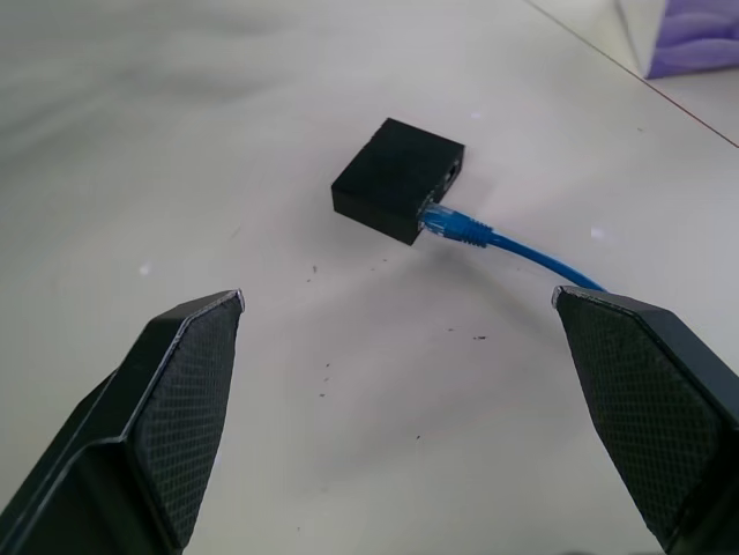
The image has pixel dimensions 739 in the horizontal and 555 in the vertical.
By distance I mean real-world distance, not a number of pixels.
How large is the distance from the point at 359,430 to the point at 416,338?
4.3 cm

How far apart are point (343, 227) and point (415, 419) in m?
0.095

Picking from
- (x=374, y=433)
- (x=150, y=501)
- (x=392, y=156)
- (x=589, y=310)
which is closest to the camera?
(x=150, y=501)

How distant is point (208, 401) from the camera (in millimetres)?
78

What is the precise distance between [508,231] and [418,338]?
68mm

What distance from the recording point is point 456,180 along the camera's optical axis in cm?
22.7

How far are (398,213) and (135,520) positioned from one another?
0.158m

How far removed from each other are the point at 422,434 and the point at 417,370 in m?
0.024

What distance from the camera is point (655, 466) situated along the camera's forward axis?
2.66 inches

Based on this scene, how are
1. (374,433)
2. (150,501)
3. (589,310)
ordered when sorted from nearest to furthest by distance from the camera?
(150,501), (589,310), (374,433)

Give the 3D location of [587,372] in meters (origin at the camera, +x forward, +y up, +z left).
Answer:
(0.089, -0.019, -0.044)

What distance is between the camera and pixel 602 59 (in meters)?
0.267

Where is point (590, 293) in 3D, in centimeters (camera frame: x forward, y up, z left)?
(9.3, -0.3, -4.6)

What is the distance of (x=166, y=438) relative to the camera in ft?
0.210

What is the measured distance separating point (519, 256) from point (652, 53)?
0.159 meters

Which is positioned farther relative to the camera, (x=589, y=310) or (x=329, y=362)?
(x=329, y=362)

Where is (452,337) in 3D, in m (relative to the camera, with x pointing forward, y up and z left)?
(0.178, -0.023, -0.034)

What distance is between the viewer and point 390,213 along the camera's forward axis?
201 mm

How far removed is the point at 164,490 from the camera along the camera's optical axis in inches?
2.47

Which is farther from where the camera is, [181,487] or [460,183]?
[460,183]

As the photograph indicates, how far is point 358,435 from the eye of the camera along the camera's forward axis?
0.155 metres

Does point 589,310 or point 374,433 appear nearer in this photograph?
point 589,310

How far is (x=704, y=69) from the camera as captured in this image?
26.1 cm
